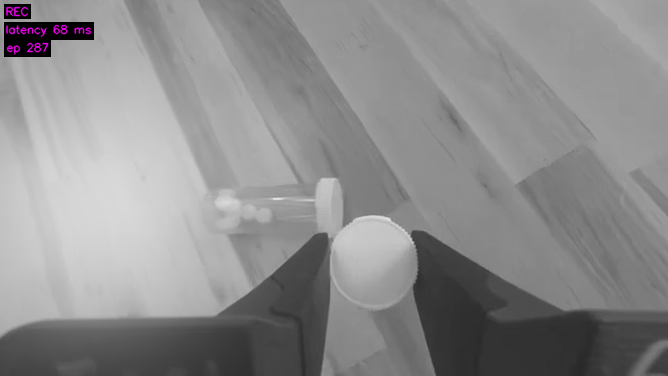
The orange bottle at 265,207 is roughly 2.3 centimetres across.
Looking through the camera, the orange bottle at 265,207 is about 15.8 centimetres away.
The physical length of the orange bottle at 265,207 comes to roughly 6.6 centimetres.
